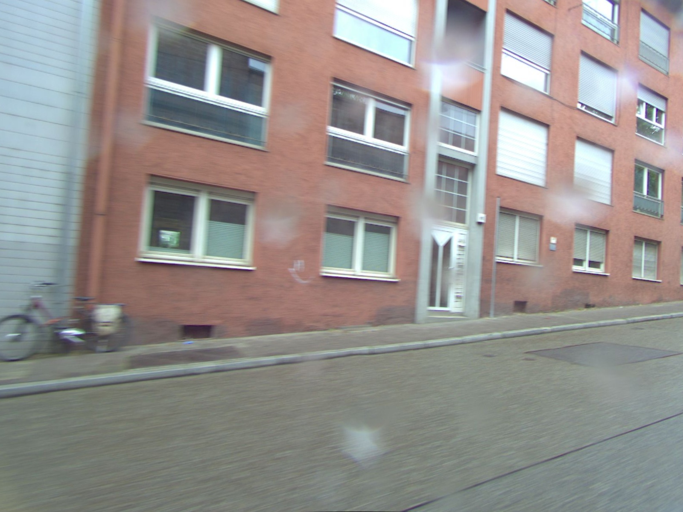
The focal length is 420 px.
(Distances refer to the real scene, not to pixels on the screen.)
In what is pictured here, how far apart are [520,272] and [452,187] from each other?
3275 millimetres

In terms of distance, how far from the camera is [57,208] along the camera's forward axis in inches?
275

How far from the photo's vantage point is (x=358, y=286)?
9.57 m

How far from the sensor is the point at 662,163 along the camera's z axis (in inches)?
632

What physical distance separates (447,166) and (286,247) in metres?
5.35

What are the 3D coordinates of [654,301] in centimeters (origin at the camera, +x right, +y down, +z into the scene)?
(1145, 159, 1482)

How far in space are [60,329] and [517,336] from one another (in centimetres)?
826

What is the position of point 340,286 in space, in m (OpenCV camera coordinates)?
(-0.03, 0.64, 9.32)

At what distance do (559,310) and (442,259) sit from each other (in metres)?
3.77

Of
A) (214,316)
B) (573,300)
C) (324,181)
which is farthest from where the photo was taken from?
(573,300)

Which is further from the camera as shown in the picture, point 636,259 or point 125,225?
point 636,259

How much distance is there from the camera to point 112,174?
23.9 feet

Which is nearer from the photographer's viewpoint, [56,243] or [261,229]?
[56,243]

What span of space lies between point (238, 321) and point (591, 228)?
12.3 metres

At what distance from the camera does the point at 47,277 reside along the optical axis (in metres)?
6.92

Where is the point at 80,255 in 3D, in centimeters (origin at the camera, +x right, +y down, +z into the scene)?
(-428, 0, 711)

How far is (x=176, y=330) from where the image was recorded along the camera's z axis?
25.7 feet

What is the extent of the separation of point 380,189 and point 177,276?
477cm

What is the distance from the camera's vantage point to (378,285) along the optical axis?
9796 mm

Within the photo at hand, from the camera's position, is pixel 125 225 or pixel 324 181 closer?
pixel 125 225

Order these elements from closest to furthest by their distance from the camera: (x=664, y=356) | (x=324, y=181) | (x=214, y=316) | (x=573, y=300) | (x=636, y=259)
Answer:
(x=664, y=356), (x=214, y=316), (x=324, y=181), (x=573, y=300), (x=636, y=259)

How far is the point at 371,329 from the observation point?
9062mm

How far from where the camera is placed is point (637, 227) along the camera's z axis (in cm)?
1515
